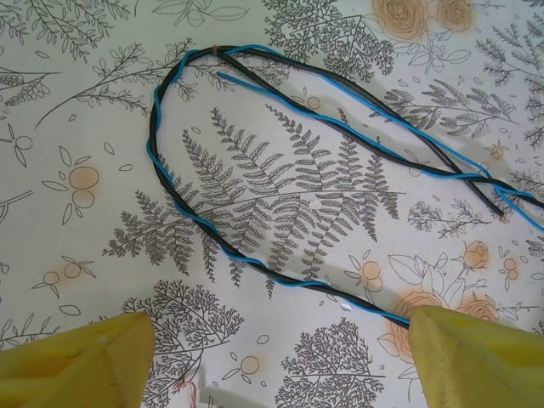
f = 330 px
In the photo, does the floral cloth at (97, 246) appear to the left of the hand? Yes
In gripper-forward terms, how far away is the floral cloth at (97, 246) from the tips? Around 6.1 cm to go.
